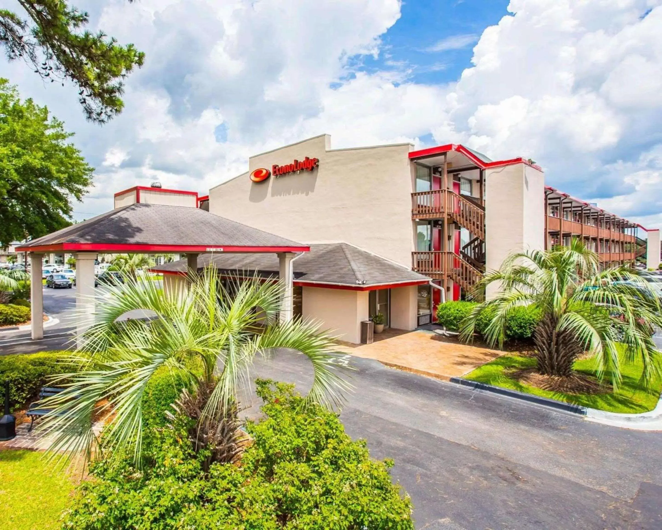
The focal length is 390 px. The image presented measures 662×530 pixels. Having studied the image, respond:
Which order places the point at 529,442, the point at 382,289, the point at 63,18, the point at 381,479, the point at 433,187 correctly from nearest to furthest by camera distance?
the point at 381,479
the point at 529,442
the point at 63,18
the point at 382,289
the point at 433,187

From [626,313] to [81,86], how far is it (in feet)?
48.5

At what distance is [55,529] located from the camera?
4879mm

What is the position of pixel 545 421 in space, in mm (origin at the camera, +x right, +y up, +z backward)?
(4823, -3506, -8734)

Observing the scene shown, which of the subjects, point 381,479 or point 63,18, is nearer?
point 381,479

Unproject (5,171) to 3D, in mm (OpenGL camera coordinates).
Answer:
(-16119, 4640, -19250)

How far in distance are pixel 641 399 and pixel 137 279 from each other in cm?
1170

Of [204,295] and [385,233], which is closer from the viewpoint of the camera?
[204,295]

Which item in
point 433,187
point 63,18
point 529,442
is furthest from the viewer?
point 433,187

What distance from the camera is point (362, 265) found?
688 inches

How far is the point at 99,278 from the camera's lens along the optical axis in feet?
24.1

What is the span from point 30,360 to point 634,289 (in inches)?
592

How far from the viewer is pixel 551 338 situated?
11.0m

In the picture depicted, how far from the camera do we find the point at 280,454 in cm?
484

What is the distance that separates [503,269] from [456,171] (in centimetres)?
1027

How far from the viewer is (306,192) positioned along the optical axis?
2266 cm

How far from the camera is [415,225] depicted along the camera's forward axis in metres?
19.2

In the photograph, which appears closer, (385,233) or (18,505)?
(18,505)

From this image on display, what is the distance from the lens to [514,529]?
5.25m

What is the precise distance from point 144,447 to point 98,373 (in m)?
1.16

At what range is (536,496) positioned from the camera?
19.6 feet

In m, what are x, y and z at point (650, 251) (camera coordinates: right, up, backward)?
(50.21, 2.15, -61.00)

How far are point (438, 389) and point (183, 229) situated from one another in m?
10.4
